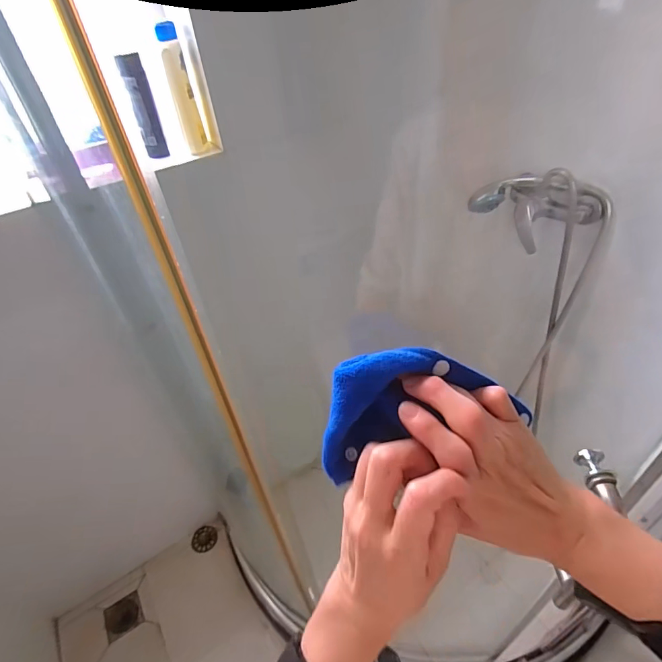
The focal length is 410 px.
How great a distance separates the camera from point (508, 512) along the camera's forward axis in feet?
0.883

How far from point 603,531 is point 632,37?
0.910 metres

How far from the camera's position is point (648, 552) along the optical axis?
0.256 m

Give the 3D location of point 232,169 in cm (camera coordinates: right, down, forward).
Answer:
(-19.2, -31.4, 80.5)

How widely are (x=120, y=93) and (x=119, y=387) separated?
0.736 m

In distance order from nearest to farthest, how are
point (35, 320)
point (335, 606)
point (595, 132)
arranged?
point (335, 606)
point (595, 132)
point (35, 320)

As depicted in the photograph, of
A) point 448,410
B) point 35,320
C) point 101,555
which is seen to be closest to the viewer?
point 448,410

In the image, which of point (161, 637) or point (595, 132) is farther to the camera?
point (161, 637)

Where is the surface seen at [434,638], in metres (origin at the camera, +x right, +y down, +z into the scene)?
(0.279, 0.825, 1.108)

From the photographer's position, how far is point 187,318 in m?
0.314

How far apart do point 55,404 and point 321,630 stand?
95.7 centimetres

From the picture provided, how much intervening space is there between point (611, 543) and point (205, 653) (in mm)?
1234

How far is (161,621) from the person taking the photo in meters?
1.171

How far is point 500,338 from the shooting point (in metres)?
0.977

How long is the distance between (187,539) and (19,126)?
1195mm

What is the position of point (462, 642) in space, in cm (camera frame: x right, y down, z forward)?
(35.0, 82.9, 109.9)

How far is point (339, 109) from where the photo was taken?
0.941 metres

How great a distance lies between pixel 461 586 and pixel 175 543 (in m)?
0.873

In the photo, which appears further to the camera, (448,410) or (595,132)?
(595,132)

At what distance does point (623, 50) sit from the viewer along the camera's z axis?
0.771 meters

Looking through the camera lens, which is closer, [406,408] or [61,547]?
[406,408]

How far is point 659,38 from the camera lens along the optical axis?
0.712 m

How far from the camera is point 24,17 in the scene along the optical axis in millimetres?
557
